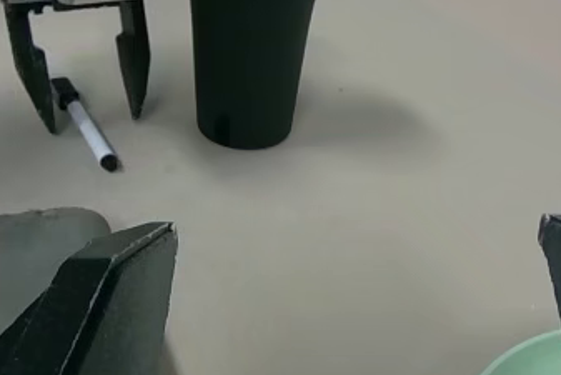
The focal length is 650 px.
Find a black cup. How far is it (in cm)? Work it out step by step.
Pixel: (237, 14)
Edges: (194, 24), (303, 48)
Size in the image = sqrt((303 - 194)^2 + (48 - 24)^2) = 112 px
True size: about 5.8 cm
Depth = focal length * true size / size in the image = 650 * 5.8 / 112 = 33.7 cm
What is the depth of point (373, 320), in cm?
27.4
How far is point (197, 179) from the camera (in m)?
0.35
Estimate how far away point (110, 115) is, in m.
0.39
